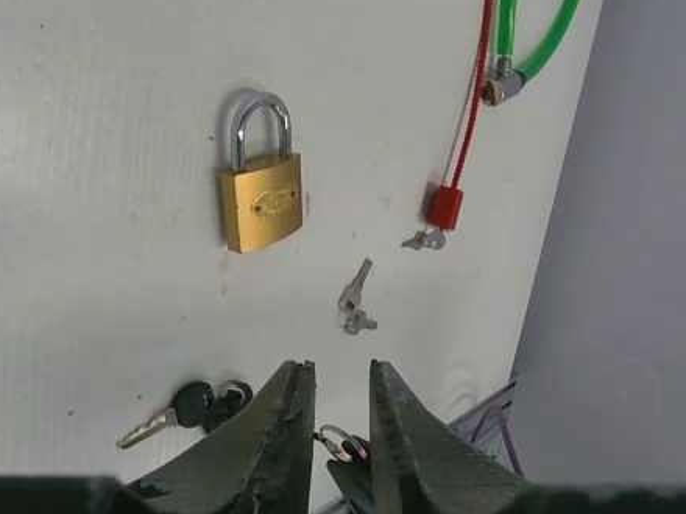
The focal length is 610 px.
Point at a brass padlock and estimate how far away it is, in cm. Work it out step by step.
Pixel: (262, 189)
Opposite edges: (261, 92), (261, 246)
Size in pixels = 246 − 92 = 154 px
Real size ≈ 7.2 cm
Distance from the camera = focal length × real size ÷ size in pixels = 610 × 7.2 ÷ 154 = 28.5 cm
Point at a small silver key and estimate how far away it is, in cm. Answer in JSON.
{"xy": [164, 419], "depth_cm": 29.8}
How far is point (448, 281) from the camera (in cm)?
54.1
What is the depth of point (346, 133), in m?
0.357
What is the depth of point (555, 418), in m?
0.811
